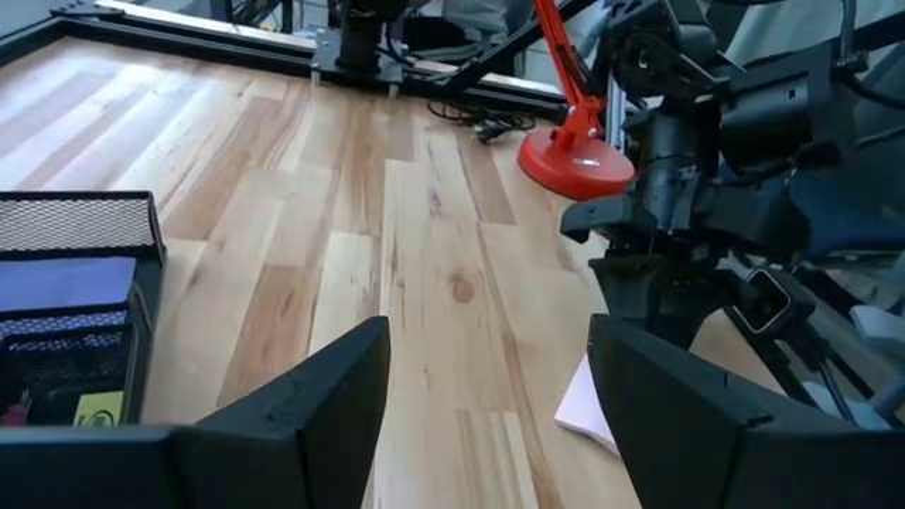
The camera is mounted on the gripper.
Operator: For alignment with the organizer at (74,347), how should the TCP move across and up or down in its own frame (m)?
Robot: It's 0.21 m left and 0.07 m down in the gripper's frame.
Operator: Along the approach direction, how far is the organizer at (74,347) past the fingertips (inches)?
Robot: About 4 in.
